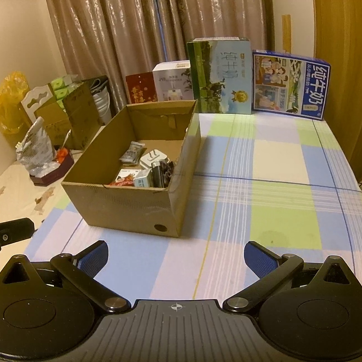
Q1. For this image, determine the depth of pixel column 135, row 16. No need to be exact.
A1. about 1211 mm

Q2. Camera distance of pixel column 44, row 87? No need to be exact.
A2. about 1280 mm

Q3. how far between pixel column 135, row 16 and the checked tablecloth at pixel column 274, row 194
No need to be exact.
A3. about 1621 mm

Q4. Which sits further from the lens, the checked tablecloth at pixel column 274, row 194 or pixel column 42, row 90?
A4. pixel column 42, row 90

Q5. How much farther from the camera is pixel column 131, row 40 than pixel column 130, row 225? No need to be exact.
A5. about 987 mm

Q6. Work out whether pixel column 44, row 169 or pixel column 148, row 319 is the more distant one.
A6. pixel column 44, row 169

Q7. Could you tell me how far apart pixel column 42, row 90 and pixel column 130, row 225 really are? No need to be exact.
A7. about 1551 mm

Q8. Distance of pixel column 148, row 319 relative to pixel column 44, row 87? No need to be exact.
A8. about 1825 mm

